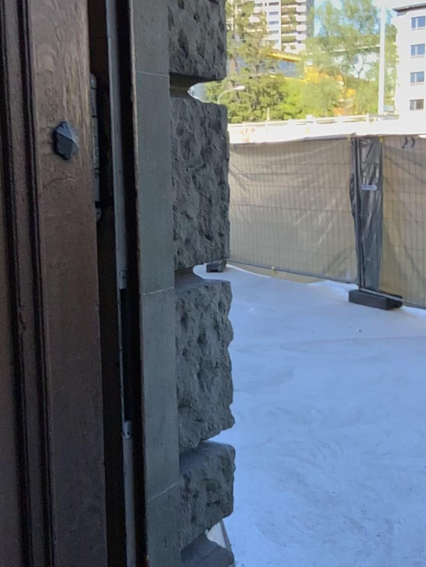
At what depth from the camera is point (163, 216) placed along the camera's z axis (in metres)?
1.92

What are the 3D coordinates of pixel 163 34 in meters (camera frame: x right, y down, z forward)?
(-0.12, -0.62, 1.94)

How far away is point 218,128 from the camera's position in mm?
2199

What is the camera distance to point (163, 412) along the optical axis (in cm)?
191

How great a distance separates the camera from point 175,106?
2035 millimetres

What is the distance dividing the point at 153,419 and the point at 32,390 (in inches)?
24.7

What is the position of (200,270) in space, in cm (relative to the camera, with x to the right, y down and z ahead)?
(-3, -4, 214)

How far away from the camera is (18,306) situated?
1218 millimetres

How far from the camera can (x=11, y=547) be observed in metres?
1.23

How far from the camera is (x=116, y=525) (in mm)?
1510

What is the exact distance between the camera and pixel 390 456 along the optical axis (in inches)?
163

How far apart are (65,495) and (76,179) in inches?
21.1

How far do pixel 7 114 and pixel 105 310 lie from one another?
1.34 feet

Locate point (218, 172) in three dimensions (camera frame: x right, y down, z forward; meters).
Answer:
(0.02, -0.31, 2.20)

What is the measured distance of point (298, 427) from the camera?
4704mm
